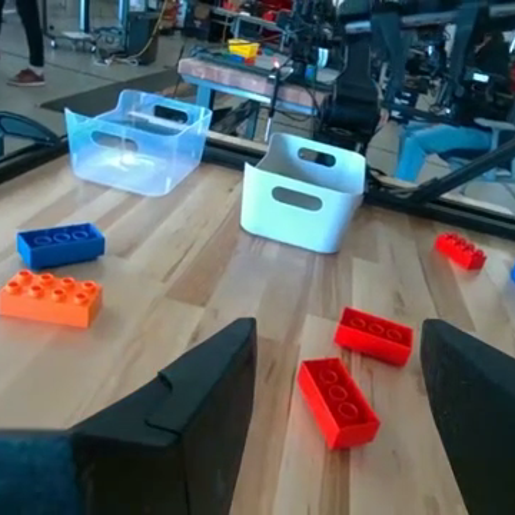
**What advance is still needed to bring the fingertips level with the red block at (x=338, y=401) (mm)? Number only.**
165

